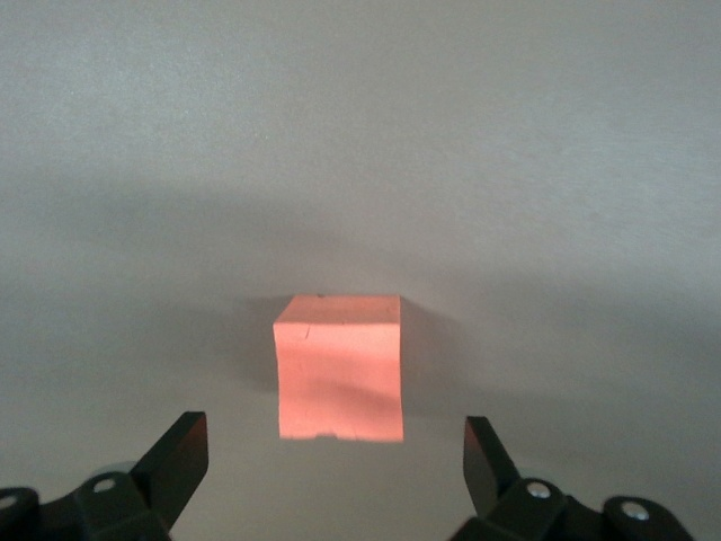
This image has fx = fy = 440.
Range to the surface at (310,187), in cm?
It's about 24.7 centimetres away.
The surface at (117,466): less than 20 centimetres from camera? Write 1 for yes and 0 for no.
0
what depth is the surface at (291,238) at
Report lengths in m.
0.253 metres.
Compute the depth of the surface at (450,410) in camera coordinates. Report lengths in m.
The camera is 0.265 metres from the surface at (450,410).
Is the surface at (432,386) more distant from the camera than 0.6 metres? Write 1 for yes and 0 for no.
0
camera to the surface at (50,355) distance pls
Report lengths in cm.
About 27.8 centimetres from the camera.
